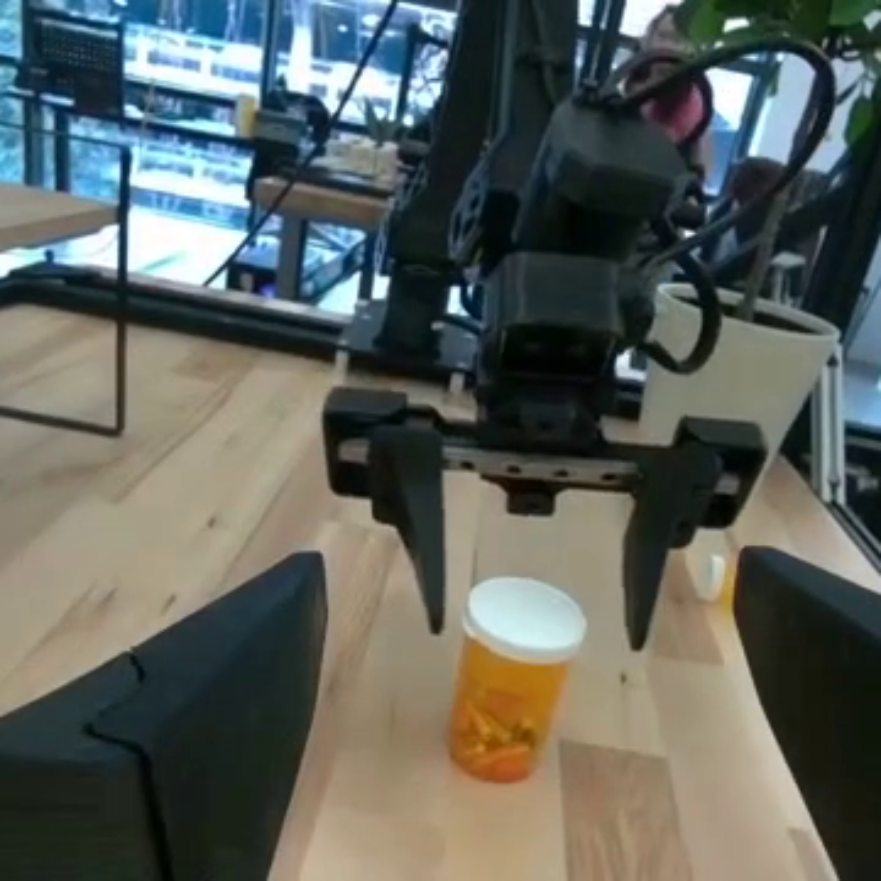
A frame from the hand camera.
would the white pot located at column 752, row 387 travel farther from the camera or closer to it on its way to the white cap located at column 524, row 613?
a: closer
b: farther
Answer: a: closer
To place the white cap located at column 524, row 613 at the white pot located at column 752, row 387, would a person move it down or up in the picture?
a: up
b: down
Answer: a: up
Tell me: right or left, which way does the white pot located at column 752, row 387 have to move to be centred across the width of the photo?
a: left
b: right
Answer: a: left
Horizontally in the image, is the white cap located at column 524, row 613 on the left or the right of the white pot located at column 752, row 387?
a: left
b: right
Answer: a: left
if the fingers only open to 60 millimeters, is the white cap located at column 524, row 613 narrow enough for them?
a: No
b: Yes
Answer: b: Yes
